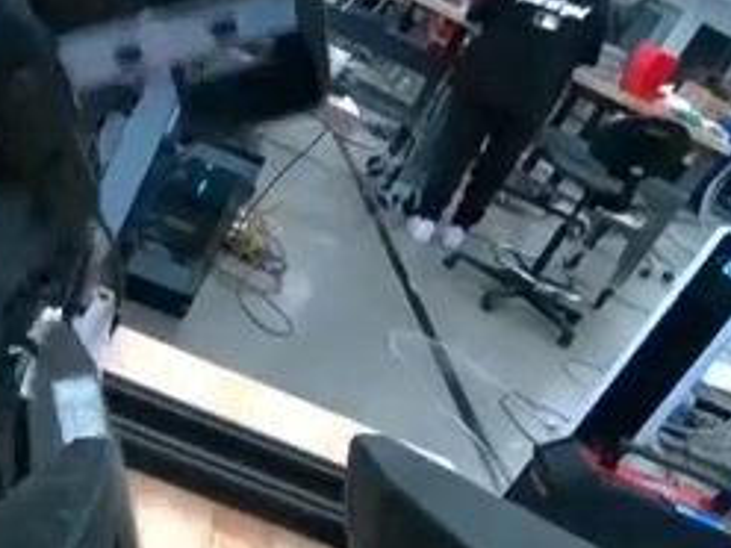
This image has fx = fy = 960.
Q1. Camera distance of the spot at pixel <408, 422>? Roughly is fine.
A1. It's about 113 in away.

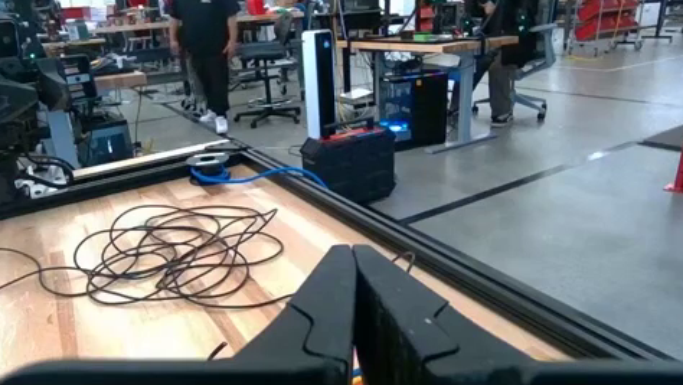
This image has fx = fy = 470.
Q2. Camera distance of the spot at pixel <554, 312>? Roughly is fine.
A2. It's about 15 in away.

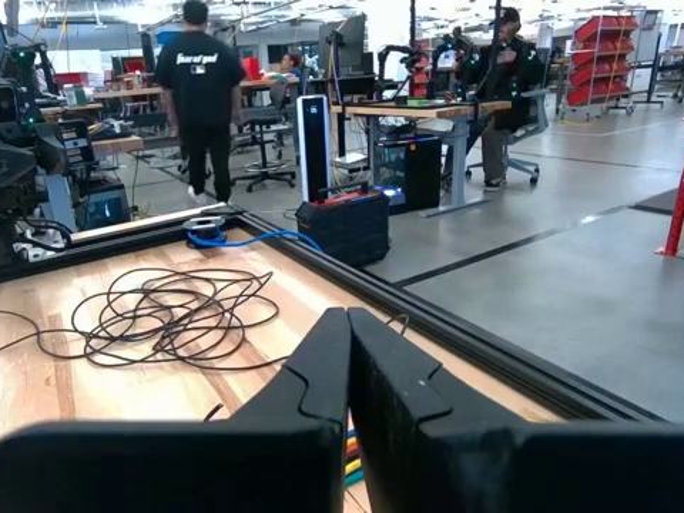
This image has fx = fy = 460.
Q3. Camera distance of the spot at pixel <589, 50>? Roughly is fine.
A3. It's about 179 in away.

